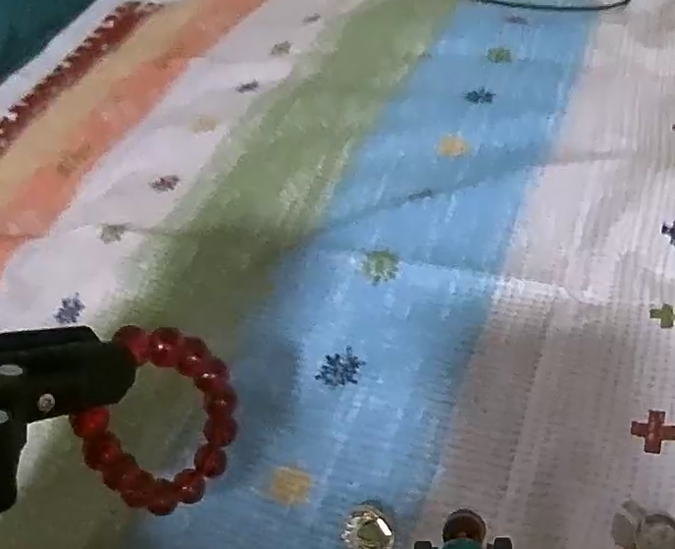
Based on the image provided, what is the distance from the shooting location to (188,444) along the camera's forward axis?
26.8 cm

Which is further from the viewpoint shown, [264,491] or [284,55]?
[284,55]

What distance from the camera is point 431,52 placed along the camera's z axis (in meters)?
0.459

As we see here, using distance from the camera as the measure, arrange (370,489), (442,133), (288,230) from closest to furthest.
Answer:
(370,489) < (288,230) < (442,133)

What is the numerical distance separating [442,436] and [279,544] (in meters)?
0.081

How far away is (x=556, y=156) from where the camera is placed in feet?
1.129

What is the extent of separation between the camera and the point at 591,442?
21.8 centimetres

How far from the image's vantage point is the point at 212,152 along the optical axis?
427 millimetres

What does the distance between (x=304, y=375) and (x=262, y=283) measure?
0.068 m

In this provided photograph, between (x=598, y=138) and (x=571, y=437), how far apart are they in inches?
8.31

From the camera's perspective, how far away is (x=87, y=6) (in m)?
0.735

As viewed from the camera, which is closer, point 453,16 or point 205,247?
point 205,247

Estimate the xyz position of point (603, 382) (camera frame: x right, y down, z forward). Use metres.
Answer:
(0.112, 0.043, 0.234)

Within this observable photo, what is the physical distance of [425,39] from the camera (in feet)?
1.565

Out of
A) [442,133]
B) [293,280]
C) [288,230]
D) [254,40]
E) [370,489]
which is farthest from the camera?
[254,40]

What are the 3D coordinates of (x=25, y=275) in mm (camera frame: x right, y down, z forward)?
(-221, -12, 389)

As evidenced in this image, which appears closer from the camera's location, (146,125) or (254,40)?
(146,125)

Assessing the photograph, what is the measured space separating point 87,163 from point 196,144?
10.8cm

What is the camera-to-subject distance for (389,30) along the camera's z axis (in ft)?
1.646

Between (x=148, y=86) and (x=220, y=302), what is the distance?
318 mm

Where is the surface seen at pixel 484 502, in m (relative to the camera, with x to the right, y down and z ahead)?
(0.055, 0.086, 0.214)

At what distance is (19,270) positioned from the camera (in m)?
0.396

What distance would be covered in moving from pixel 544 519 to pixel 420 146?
245 millimetres
